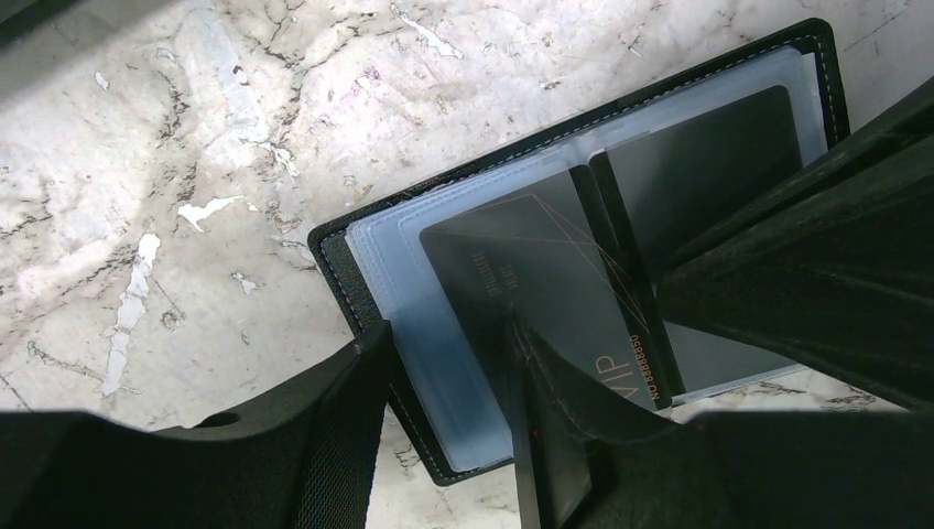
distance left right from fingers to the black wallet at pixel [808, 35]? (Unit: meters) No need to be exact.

right 0.10

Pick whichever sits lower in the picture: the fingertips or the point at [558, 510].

the point at [558, 510]

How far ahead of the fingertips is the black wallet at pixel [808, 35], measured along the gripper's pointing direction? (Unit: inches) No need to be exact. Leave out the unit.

2

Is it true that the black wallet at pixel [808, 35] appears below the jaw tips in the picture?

no

